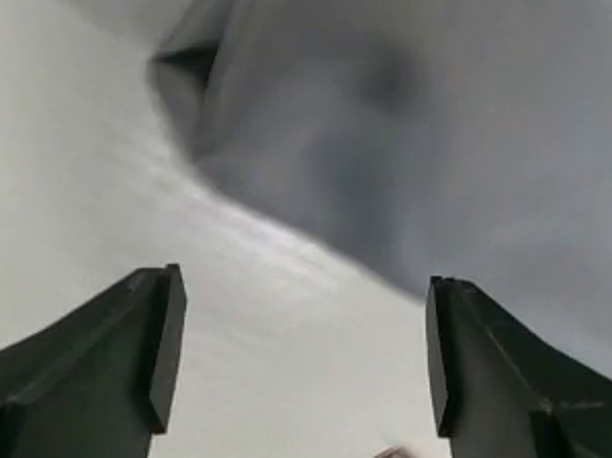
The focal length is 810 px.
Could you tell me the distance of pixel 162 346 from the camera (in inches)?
5.88

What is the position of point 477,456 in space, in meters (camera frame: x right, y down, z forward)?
(0.023, 0.031, 0.109)

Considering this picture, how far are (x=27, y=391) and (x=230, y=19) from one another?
0.332ft

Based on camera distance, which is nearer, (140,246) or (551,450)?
(551,450)

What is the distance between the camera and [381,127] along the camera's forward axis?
19.5 centimetres

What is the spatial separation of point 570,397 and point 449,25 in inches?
4.46

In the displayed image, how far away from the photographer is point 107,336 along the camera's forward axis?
0.115 meters

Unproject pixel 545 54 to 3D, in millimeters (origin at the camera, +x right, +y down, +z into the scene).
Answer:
(58, -42, 190)

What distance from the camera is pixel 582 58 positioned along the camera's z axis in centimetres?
19.3

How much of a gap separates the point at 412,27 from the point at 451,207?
5.6 centimetres

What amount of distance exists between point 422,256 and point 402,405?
68 millimetres

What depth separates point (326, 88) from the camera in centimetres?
18.5

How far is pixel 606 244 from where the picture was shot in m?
0.237

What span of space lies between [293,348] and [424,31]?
0.105 m

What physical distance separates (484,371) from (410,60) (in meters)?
0.099

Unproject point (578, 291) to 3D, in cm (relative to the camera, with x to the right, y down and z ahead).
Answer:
(8.5, 1.9, 24.8)

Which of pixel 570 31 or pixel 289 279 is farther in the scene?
pixel 289 279

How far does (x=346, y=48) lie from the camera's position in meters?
0.179

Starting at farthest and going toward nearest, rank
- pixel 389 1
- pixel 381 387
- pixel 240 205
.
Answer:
pixel 381 387
pixel 240 205
pixel 389 1

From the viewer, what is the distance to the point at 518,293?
243 mm

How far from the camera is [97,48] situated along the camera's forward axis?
0.552ft

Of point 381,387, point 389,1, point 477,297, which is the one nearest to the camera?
point 477,297
